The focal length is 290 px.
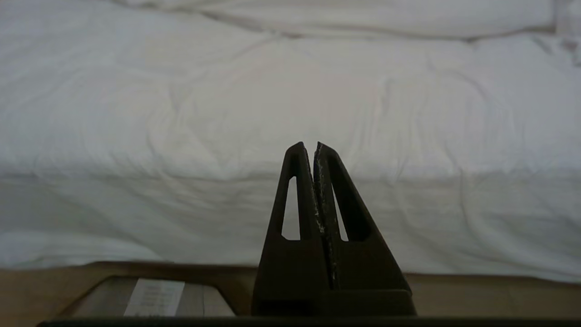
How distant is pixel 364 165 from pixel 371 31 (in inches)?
9.75

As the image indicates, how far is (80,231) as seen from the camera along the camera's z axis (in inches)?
21.18

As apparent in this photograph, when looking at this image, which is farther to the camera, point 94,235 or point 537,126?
point 94,235

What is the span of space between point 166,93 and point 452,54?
0.43 meters

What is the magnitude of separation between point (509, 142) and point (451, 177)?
0.08 meters

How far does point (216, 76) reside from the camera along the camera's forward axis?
0.45 metres

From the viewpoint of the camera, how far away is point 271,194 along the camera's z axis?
1.298 feet

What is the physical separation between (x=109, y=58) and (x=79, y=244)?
35.0 centimetres

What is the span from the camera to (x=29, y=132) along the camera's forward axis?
0.42 meters

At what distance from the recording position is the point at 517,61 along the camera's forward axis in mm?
416

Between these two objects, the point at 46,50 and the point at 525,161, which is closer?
the point at 525,161

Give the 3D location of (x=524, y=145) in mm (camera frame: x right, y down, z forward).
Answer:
(273, -23, 341)

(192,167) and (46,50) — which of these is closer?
(192,167)

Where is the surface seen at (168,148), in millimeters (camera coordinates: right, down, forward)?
(-162, -22, 388)

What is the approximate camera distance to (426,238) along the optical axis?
417mm

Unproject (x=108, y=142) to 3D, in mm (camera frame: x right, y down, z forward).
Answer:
(-248, -31, 398)

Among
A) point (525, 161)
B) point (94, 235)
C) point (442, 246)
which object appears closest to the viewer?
point (525, 161)

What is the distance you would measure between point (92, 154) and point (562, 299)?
1.07m

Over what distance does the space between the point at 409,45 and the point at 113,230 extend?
1.894 ft

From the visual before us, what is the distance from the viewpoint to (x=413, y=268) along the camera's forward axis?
48.6 centimetres

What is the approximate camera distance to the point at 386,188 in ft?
1.20

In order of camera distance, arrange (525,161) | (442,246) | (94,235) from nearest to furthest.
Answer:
(525,161)
(442,246)
(94,235)

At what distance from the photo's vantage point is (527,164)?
0.34m
